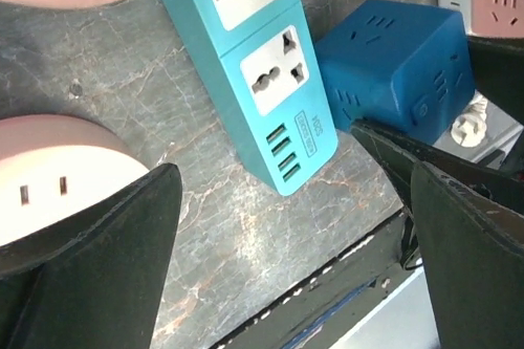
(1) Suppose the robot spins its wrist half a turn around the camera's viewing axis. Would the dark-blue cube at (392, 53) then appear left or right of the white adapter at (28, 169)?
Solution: left
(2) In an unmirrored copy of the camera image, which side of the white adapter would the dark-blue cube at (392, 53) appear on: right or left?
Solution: right
